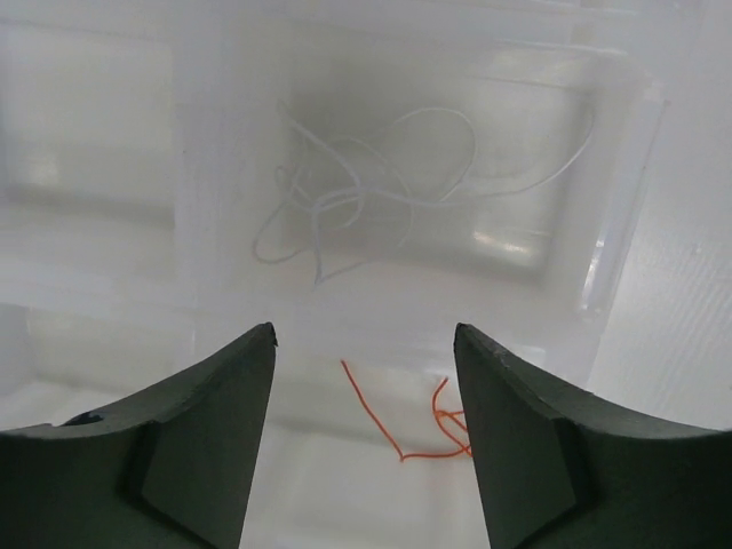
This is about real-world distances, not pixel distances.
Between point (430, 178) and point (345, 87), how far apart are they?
0.199ft

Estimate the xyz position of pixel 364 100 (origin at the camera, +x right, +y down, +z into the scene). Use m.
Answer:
(-0.002, -0.088, 0.218)

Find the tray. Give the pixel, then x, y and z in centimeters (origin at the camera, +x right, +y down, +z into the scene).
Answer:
[597,269], at (11.7, -0.6, 22.8)

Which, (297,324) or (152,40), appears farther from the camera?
(152,40)

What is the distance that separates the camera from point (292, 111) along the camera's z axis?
0.222 m

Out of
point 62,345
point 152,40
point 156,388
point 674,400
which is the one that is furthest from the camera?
point 62,345

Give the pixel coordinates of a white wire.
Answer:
(395, 195)

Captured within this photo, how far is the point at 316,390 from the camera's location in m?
0.274

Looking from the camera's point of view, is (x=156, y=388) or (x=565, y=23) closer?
(x=156, y=388)

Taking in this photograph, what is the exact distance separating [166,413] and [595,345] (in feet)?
0.757

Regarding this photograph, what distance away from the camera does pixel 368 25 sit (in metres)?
0.203

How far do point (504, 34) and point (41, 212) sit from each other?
267 mm

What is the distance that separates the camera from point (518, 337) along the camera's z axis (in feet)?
0.782

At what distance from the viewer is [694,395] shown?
24.4 cm

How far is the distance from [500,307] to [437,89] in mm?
114

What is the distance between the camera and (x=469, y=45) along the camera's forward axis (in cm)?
20.2

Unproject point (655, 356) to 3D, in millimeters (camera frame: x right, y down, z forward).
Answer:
(156, 40, 240)

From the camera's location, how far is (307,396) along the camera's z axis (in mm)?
277

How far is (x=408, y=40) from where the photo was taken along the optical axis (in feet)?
0.672
